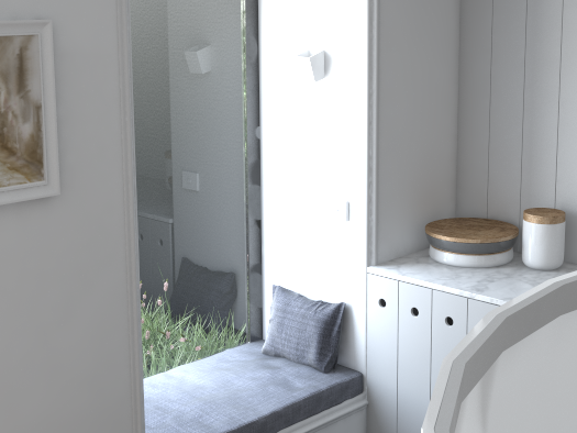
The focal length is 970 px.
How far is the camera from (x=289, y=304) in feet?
12.8

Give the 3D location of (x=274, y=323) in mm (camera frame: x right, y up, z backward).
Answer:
(-55, -428, -3925)

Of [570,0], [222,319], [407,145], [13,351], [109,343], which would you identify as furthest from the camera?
[222,319]

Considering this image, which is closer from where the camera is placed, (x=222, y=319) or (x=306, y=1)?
(x=306, y=1)

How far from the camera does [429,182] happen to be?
3.88 meters

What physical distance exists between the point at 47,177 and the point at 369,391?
1.69 meters

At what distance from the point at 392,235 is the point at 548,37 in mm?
953

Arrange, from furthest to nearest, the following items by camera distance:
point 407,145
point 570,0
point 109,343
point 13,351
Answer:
point 407,145
point 570,0
point 109,343
point 13,351

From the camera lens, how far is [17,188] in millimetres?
2560

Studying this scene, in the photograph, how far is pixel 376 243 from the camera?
3677 mm

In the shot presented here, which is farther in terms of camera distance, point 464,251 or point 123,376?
point 464,251

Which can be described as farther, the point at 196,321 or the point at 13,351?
the point at 196,321

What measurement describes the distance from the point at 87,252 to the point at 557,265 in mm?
1765

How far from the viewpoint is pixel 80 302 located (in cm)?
279

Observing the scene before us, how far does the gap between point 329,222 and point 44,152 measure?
1.45 m

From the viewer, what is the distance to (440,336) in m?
3.48

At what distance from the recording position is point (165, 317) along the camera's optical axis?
3795mm

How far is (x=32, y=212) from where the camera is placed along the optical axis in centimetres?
263

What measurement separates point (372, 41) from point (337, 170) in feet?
1.70

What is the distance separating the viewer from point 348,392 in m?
3.74

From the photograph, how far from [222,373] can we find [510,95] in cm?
155

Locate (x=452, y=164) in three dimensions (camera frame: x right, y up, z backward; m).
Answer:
(0.67, 0.22, -3.97)

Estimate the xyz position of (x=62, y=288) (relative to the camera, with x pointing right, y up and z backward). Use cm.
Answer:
(-63, -20, -273)
